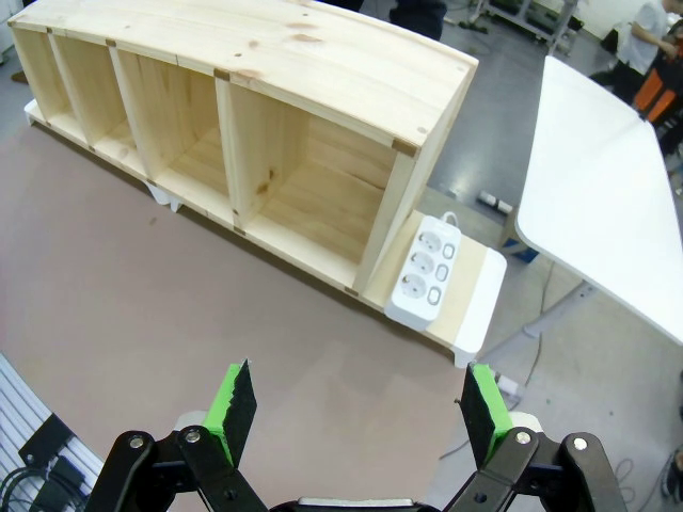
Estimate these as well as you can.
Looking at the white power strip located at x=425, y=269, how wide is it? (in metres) My estimate is 0.069 m.
